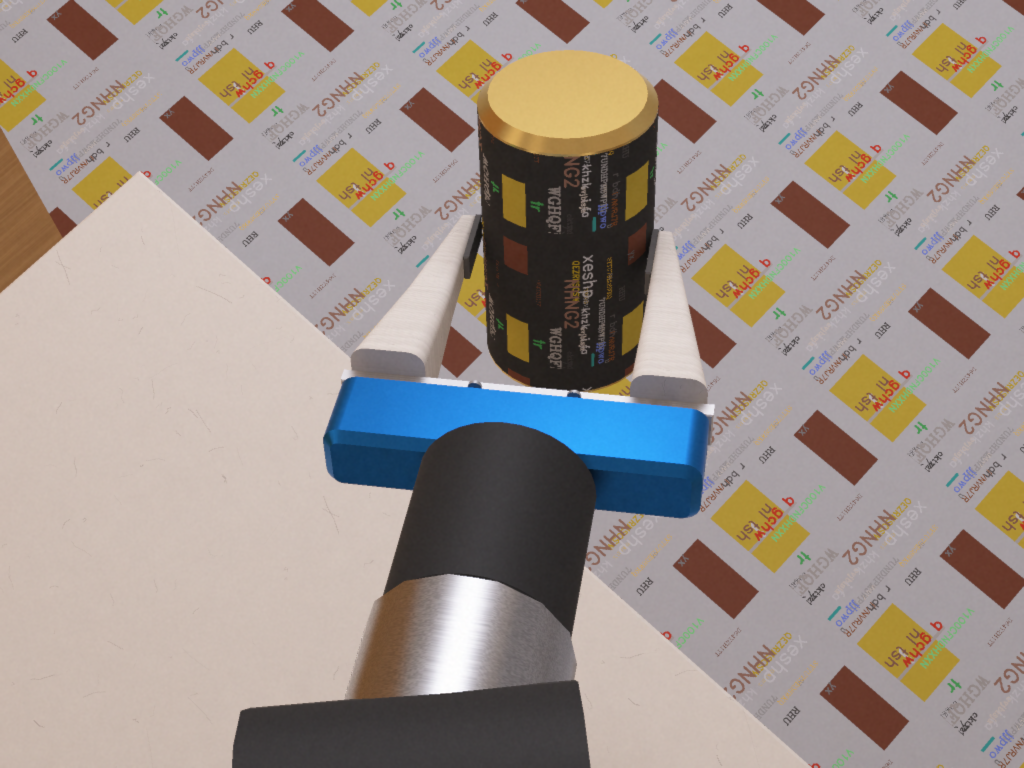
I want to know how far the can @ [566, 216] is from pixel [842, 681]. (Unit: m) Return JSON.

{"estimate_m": 1.072}

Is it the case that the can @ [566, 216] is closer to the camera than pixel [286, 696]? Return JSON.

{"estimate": true}

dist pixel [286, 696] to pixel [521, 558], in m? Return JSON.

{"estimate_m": 0.402}

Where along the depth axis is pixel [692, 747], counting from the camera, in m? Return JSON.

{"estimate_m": 0.869}

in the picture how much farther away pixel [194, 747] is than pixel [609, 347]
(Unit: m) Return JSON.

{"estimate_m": 0.198}

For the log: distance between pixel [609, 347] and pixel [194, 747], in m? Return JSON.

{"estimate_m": 0.341}

